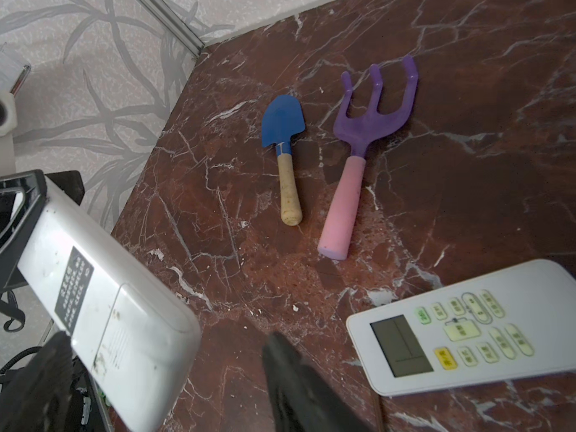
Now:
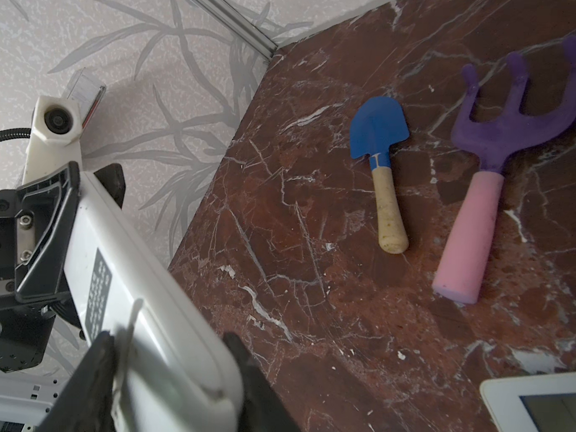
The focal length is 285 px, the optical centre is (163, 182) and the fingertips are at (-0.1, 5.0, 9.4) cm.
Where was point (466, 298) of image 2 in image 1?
[339, 256]
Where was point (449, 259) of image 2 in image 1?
[329, 226]
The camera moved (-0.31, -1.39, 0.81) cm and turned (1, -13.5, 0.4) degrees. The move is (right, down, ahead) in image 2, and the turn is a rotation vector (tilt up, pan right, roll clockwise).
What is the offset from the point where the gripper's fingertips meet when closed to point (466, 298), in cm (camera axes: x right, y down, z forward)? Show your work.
Same point in image 1: (339, 256)
Lens distortion: small, but non-square pixels can throw off triangulation
Depth by eye: about 21.6 cm
Right of the camera: about 23.1 cm
Down from the camera: about 8.2 cm
From the fingertips = (right, down, depth) - fingertips = (23.1, 8.2, 21.6) - (-0.1, 5.0, 9.4) = (23.2, 3.2, 12.2) cm
Is that point where the fingertips would close? no
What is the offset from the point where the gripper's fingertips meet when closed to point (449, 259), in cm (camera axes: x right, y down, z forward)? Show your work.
Same point in image 1: (329, 226)
Lens distortion: small
With the camera's turn undone = (329, 226) rotated by (-1, 13.5, -0.4) degrees = (437, 239)
Parallax in y = 239 - 259 = -20 px
Pixels from centre = 239 - 182 = 57 px
Depth = (focal length * move down - pixels from centre * move ahead) / parallax = (285 * (-1.39) - 57 * 0.81) / (-20) = (-396.15 - 46.17) / (-20) = -442.32 / (-20) = 22.1 cm
Right of the camera: about 22.3 cm
Down from the camera: about 5.6 cm
From the fingertips = (right, down, depth) - fingertips = (22.3, 5.6, 22.1) - (-0.1, 5.0, 9.4) = (22.4, 0.6, 12.7) cm
Is that point where the fingertips would close? no
